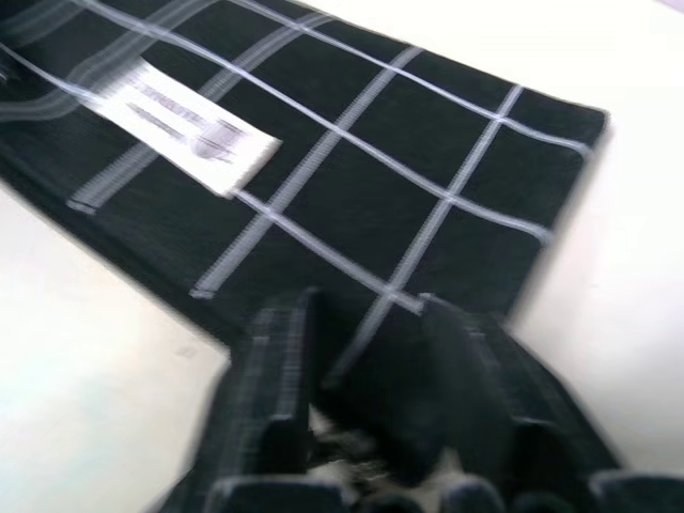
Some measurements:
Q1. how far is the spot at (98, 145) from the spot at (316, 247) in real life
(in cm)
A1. Best guess: 7.2 centimetres.

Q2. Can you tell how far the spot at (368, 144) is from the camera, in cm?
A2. Close to 12.5 centimetres.

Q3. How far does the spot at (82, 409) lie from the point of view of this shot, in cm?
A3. The depth is 11.1 centimetres.

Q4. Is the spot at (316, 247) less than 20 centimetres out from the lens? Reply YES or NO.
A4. YES.

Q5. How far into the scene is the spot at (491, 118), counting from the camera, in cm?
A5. I'd estimate 13.2 centimetres.

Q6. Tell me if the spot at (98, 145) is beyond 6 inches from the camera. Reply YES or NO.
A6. NO.

